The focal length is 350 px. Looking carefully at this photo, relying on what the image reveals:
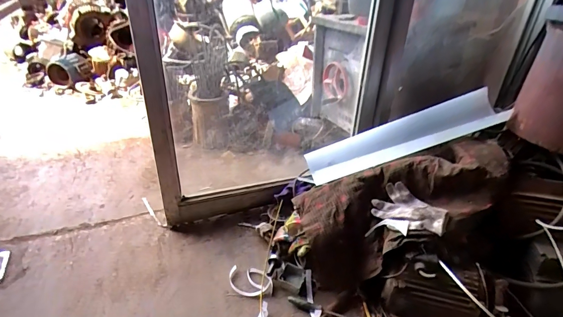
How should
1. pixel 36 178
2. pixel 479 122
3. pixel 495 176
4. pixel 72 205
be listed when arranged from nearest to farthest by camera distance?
1. pixel 495 176
2. pixel 479 122
3. pixel 72 205
4. pixel 36 178

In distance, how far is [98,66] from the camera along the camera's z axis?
8.417ft

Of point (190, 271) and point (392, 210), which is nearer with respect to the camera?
point (392, 210)

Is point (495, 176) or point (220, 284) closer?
point (495, 176)

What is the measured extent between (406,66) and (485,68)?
0.628 meters

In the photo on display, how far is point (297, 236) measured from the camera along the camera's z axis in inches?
39.61

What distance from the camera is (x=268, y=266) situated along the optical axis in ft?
3.580

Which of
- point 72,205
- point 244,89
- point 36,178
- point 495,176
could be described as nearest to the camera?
point 495,176

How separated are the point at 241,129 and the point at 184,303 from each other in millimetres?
554

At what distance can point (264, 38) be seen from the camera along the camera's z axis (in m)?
2.690

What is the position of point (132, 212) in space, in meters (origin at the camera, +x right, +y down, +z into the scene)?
(-0.558, 0.201, 1.318)

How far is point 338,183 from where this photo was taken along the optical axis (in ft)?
3.387

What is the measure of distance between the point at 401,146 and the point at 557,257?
47.6 cm

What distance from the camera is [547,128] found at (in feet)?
3.147

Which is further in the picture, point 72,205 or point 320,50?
point 320,50

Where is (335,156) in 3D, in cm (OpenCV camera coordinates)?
(17.6, -0.7, 115.4)

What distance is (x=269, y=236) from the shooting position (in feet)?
3.917

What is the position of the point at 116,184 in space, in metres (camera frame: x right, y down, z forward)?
(-0.692, 0.109, 1.475)

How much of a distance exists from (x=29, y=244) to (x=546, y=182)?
62.71 inches

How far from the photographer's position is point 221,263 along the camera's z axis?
1.119 metres

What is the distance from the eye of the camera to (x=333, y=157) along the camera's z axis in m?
1.154

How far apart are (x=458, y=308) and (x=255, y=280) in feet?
1.827

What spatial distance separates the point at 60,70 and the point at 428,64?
2.370m
